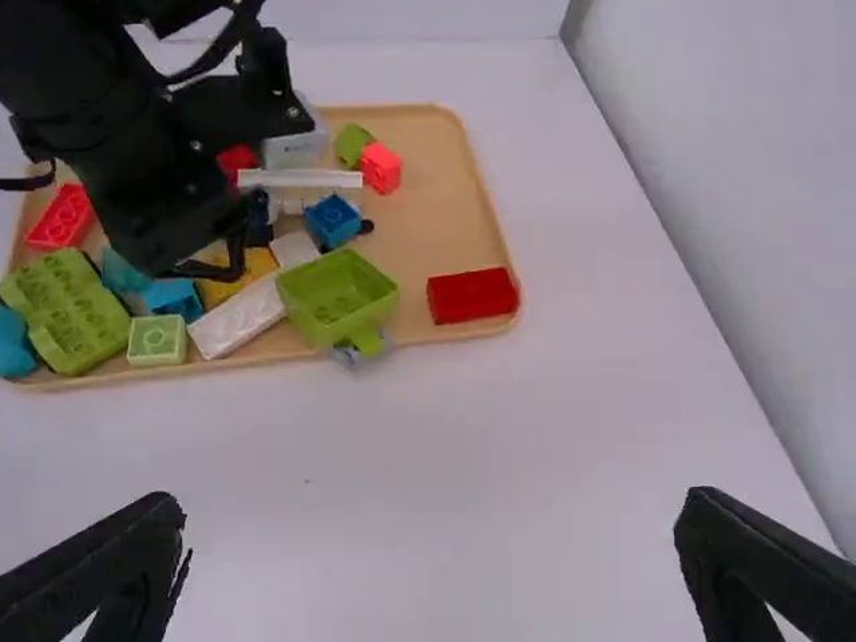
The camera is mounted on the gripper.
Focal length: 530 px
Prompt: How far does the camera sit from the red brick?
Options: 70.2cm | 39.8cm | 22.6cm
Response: 39.8cm

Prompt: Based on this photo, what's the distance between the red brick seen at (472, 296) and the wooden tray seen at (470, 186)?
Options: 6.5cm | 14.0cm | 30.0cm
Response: 14.0cm

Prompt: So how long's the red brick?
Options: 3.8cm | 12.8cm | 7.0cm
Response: 7.0cm

